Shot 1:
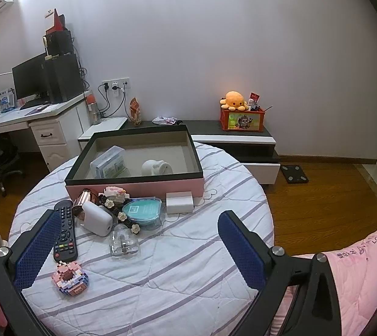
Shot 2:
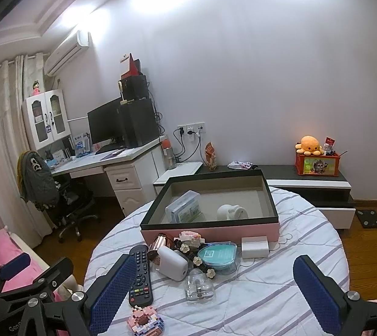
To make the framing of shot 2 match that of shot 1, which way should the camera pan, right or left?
right
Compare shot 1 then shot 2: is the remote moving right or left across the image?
right
